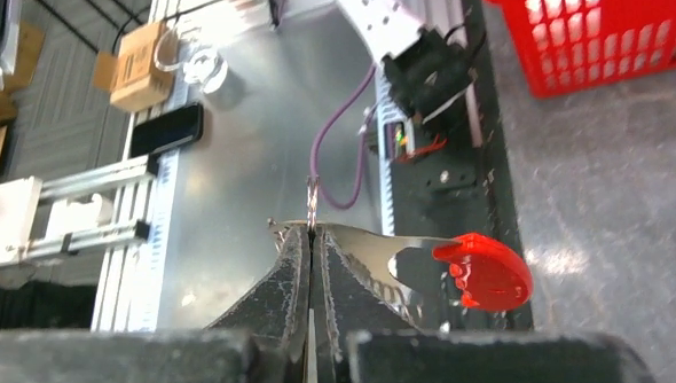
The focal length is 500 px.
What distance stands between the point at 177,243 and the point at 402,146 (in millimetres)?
361

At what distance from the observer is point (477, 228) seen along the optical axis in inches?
22.18

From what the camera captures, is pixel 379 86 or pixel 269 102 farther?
pixel 269 102

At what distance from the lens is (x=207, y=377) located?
33 mm

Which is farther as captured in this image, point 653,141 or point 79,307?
point 79,307

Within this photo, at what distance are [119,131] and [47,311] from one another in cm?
126.9

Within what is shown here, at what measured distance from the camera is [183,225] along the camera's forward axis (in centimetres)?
73.4

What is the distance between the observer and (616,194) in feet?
1.715

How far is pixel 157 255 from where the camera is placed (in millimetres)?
732

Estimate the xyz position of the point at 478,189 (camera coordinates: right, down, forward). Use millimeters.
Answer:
(162, -2, 580)

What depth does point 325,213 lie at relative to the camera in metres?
0.647

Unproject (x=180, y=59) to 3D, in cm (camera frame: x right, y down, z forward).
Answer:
(-28.5, -23.9, 87.4)

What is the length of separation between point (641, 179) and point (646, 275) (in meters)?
0.100

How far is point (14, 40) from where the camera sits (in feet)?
1.557

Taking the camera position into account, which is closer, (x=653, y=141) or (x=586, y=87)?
(x=653, y=141)

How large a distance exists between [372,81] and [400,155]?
12.8 centimetres

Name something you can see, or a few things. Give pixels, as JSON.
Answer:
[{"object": "red handled saw", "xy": [401, 255]}]

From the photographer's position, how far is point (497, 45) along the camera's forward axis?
64.2 cm
